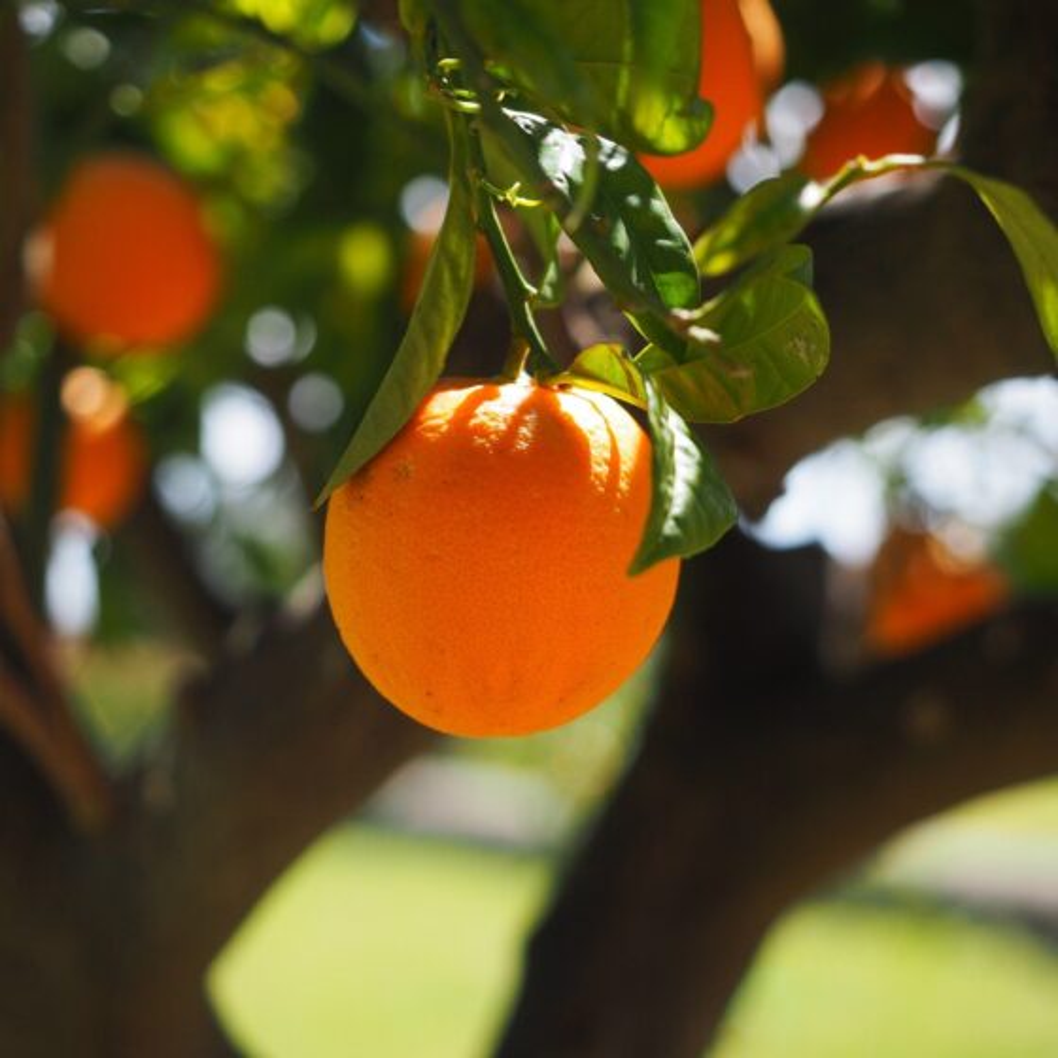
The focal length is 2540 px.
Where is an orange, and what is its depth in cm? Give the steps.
Location: (497, 558)
Opposite edges: (429, 724), (569, 392)
Apparent span = √((569 - 429)² + (724 - 392)²) = 360 px
Real span ≈ 7.6 cm
Depth = focal length × real span / apparent span = 2540 × 7.6 / 360 = 53.6 cm
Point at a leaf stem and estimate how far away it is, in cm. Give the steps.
Location: (507, 267)
Opposite edges: (467, 123), (541, 371)
Apparent span = √((541 - 467)² + (371 - 123)²) = 259 px
Real span ≈ 5.6 cm
Depth = focal length × real span / apparent span = 2540 × 5.6 / 259 = 54.9 cm
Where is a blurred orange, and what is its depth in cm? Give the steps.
Location: (125, 255)
Opposite edges: (99, 155), (150, 344)
Apparent span = √((150 - 99)² + (344 - 155)²) = 196 px
Real span ≈ 8.7 cm
Depth = focal length × real span / apparent span = 2540 × 8.7 / 196 = 112.7 cm
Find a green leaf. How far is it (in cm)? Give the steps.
Location: (424, 329)
Opposite edges: (322, 499), (465, 144)
Apparent span = √((465 - 322)² + (499 - 144)²) = 383 px
Real span ≈ 8.0 cm
Depth = focal length × real span / apparent span = 2540 × 8.0 / 383 = 53.1 cm
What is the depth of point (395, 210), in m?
1.194
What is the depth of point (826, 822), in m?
1.135
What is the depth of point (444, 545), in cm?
53.4
